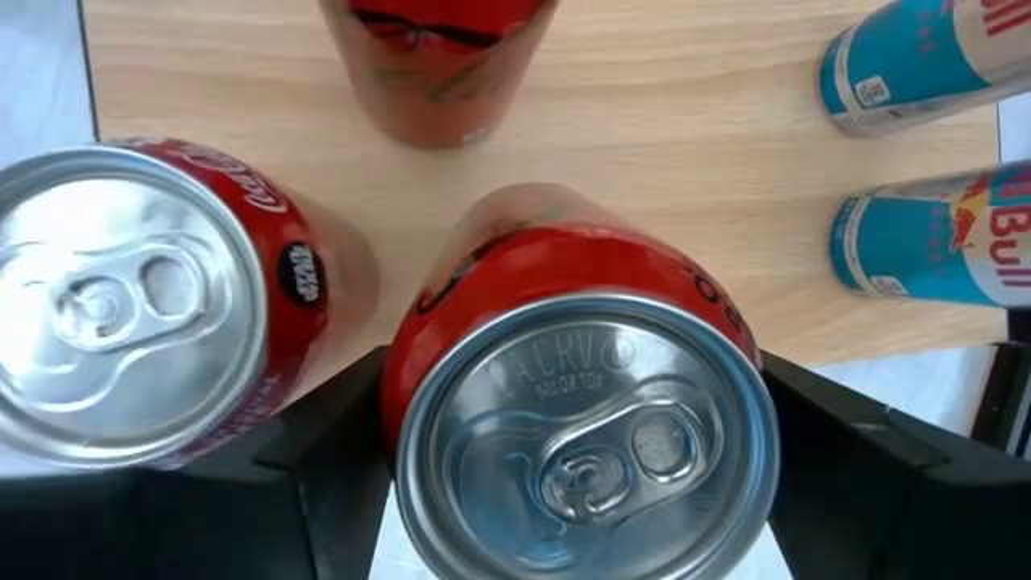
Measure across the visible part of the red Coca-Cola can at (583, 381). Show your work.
Actual size ≈ 5.7 cm
Edge pixels: (382, 380), (762, 383)
Size in the image = √((762 − 382)² + (383 − 380)²) = 380 px
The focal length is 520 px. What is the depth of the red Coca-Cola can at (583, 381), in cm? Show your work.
Depth = focal length × actual size ÷ size in the image = 520 × 5.7 ÷ 380 = 7.8 cm
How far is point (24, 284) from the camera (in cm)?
8.9
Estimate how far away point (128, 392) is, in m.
0.090
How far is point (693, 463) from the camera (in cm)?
7.6
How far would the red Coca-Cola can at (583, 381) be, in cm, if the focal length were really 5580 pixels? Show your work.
Depth = focal length × actual size ÷ size in the image = 5580 × 5.7 ÷ 380 = 83.7 cm
